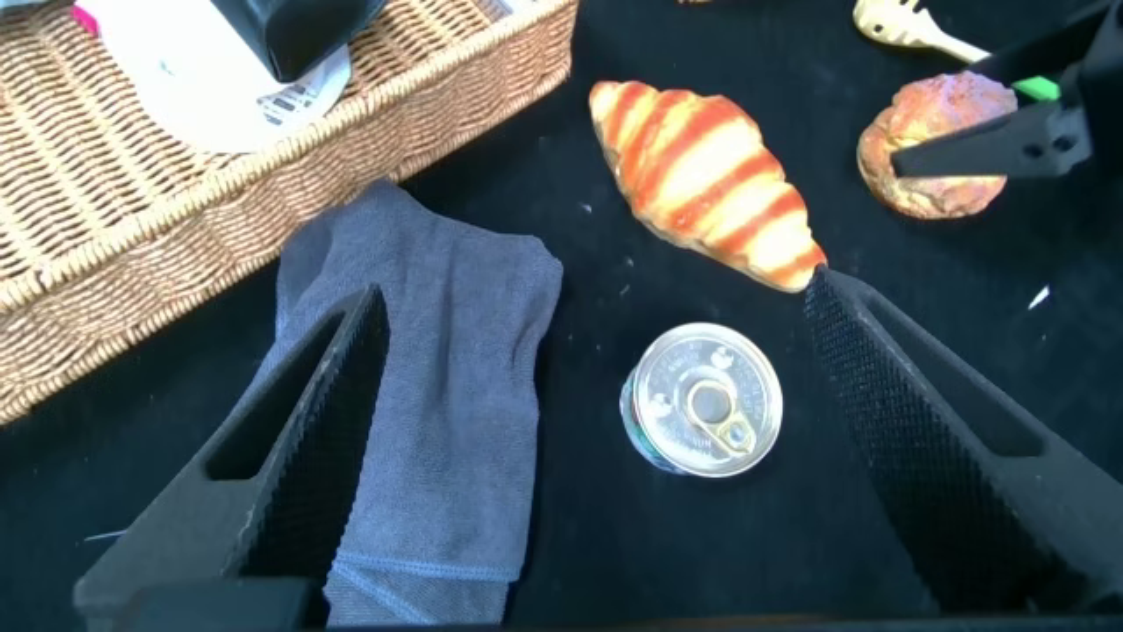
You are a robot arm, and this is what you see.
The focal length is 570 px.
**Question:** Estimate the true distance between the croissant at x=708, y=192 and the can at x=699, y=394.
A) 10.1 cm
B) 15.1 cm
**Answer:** A

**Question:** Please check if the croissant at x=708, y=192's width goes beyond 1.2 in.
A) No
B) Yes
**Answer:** B

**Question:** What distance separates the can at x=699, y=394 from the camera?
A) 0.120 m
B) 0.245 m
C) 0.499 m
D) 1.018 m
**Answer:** B

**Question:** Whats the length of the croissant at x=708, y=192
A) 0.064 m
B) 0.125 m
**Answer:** B

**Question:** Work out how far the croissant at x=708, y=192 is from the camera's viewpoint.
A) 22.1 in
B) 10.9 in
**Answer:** B

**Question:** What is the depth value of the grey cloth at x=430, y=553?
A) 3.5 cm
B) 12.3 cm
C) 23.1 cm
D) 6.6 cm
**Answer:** C

